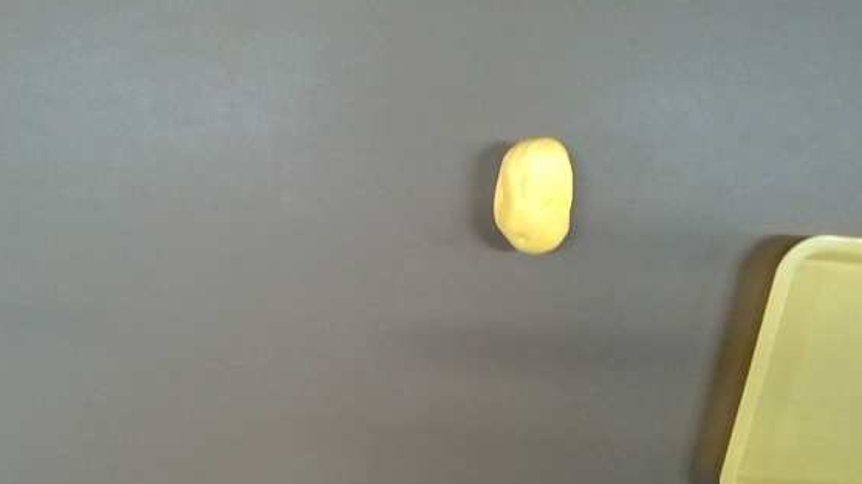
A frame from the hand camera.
(1) Before I pick it up, is the potato wider than 0.024 m?
1. Yes
2. No
Solution: 1. Yes
(2) What's the biggest dimension of the potato?
1. 0.09 m
2. 0.17 m
Solution: 1. 0.09 m
